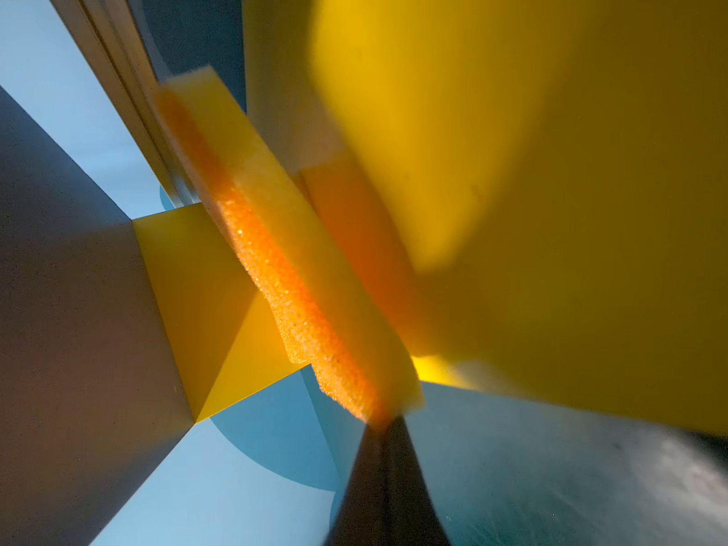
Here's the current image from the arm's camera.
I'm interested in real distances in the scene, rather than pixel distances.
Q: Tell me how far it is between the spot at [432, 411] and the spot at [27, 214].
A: 0.204 m
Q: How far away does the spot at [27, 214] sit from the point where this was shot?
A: 0.147 m
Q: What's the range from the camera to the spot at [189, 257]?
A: 0.319 m
